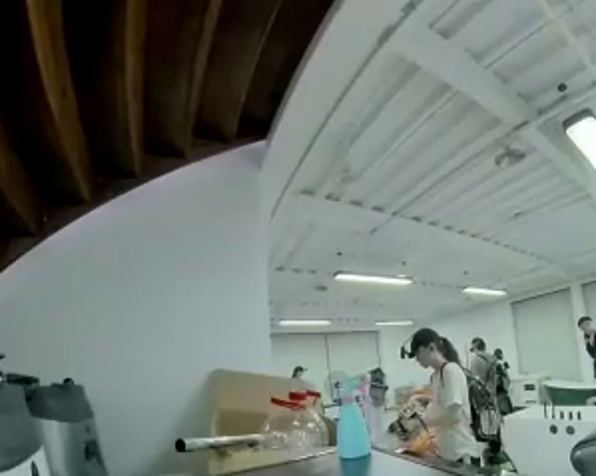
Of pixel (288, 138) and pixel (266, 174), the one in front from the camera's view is pixel (288, 138).
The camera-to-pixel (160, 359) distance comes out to 1.51 metres.
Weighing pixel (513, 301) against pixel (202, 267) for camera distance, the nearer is pixel (202, 267).
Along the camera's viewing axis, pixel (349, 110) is 2.03 metres out.
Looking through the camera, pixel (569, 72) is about 1.35 metres away.
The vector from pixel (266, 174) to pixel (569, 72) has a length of 2.04 metres.
